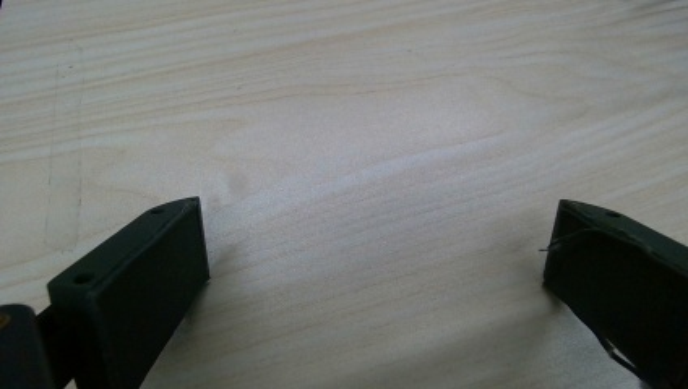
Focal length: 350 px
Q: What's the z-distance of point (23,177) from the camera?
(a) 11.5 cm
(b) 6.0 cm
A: (a)
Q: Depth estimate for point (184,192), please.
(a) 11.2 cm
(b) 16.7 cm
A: (a)
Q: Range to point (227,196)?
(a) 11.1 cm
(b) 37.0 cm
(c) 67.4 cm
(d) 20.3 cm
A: (a)
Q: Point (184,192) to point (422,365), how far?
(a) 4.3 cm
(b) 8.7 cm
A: (b)
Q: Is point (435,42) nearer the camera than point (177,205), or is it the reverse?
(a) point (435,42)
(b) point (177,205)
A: (b)
